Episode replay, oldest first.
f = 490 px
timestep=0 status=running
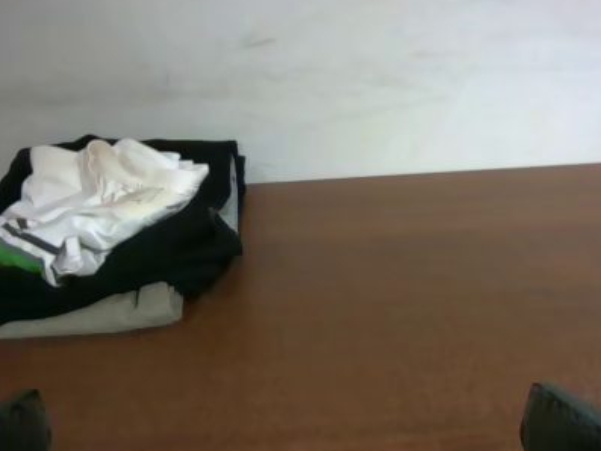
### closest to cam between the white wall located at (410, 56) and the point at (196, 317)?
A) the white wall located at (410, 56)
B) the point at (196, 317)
B)

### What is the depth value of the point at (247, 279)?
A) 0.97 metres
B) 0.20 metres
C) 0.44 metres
C)

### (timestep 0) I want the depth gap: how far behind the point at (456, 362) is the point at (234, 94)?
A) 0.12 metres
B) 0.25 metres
B)

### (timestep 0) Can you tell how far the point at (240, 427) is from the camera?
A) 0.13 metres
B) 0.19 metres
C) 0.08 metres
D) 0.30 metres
D)

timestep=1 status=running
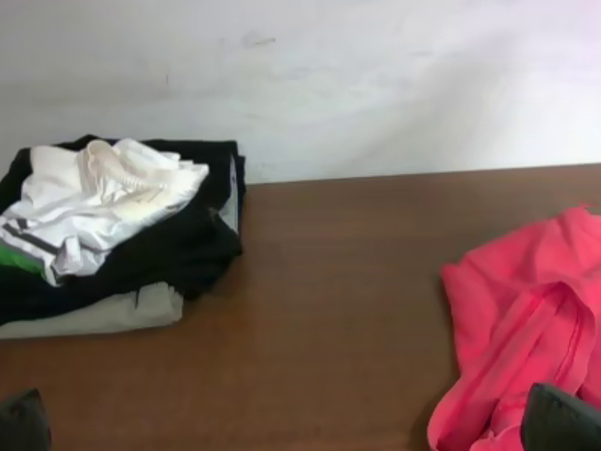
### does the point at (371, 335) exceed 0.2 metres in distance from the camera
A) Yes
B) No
A)

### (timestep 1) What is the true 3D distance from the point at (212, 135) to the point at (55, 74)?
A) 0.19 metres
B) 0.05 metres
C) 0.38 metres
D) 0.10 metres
A)

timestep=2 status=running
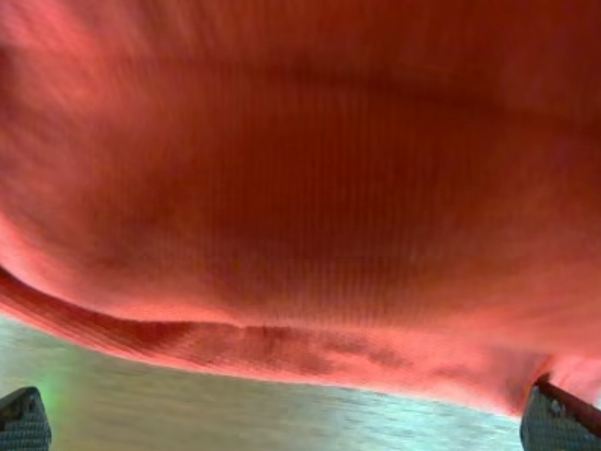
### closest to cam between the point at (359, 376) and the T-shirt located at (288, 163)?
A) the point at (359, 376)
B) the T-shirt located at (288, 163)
B)

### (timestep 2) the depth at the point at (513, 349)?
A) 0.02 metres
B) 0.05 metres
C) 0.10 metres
C)

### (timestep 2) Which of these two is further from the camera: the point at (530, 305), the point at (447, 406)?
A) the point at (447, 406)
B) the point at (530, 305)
A)

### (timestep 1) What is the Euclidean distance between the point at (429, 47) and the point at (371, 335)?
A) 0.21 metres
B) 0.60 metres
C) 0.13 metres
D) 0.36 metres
D)

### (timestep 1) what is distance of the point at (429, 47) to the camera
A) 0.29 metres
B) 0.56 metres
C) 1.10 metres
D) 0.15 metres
B)

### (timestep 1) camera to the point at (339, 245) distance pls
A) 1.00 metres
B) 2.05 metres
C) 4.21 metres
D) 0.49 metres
D)

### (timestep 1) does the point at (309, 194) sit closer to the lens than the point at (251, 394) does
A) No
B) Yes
A)

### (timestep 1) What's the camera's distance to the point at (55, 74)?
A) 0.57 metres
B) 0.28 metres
A)

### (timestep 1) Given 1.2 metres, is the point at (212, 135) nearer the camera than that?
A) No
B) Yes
B)

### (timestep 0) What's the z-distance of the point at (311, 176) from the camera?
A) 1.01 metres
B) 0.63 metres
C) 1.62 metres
B)

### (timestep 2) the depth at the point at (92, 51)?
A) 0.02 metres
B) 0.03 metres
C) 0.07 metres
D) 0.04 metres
C)

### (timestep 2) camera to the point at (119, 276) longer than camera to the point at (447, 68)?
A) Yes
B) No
A)

